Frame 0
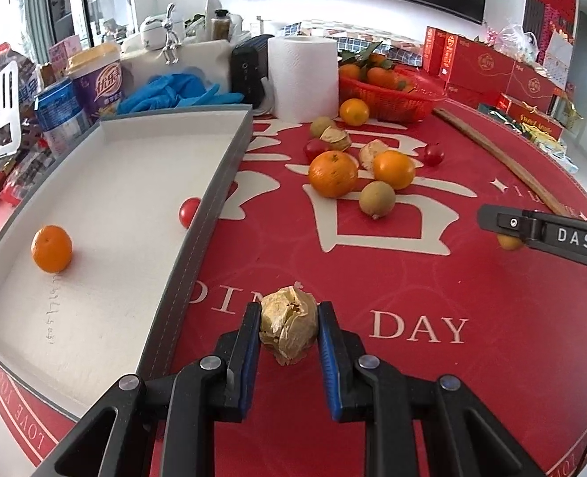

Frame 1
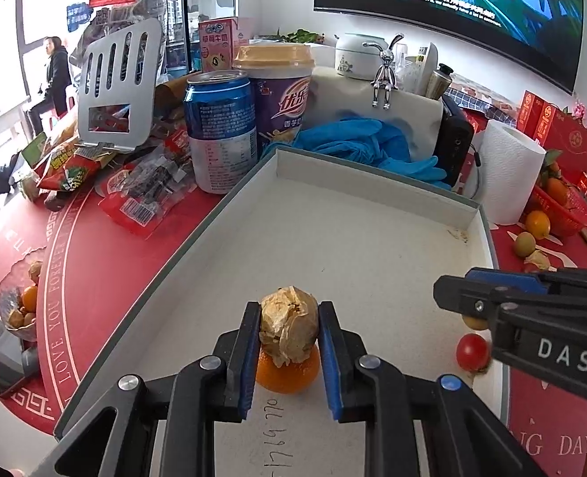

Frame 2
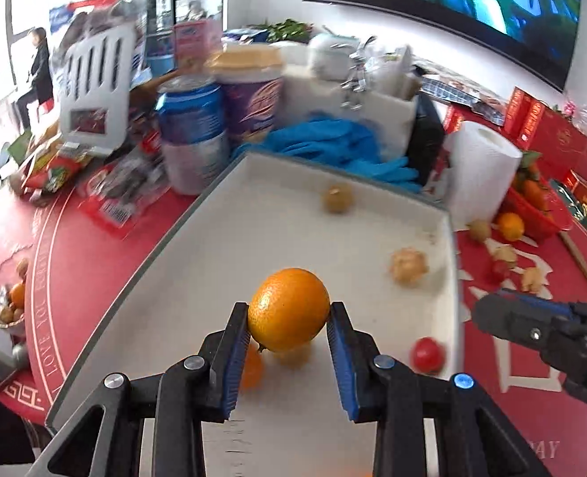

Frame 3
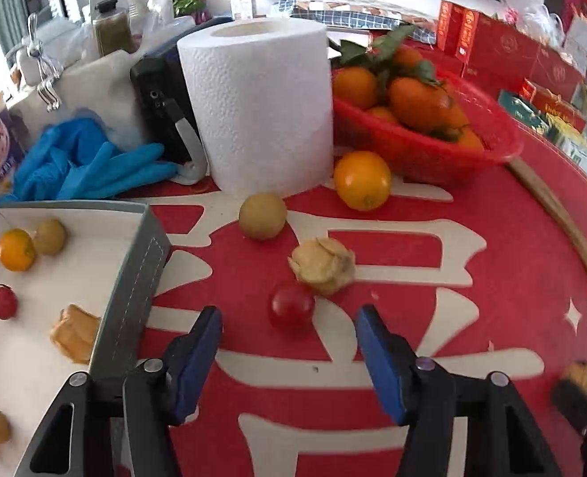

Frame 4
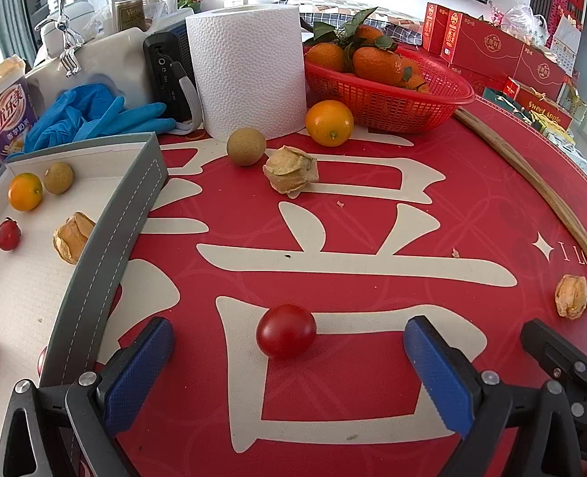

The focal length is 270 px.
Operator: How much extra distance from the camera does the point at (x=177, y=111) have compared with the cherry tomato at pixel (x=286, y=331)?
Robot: approx. 4.2 in
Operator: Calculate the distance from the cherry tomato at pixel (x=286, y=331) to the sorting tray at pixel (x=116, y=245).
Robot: approx. 3.8 in
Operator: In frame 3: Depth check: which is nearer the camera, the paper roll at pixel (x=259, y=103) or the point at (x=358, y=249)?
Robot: the paper roll at pixel (x=259, y=103)
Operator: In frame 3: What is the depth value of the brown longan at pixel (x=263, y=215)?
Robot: approx. 5.4 in
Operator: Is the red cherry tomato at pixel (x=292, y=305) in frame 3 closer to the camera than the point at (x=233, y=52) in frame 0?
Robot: yes
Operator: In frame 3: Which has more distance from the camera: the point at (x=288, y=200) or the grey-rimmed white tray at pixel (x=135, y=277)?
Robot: the point at (x=288, y=200)
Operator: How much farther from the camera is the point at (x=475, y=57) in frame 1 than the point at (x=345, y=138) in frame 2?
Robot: 35.7 in
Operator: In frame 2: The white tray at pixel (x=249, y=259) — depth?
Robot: approx. 8.2 in
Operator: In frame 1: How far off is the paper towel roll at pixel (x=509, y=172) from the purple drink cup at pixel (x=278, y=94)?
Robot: approx. 9.6 in
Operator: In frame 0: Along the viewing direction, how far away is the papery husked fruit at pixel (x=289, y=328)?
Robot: approx. 3.8 in
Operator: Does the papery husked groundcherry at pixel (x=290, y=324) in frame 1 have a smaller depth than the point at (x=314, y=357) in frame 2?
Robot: yes
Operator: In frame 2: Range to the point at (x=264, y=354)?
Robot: approx. 6.3 in
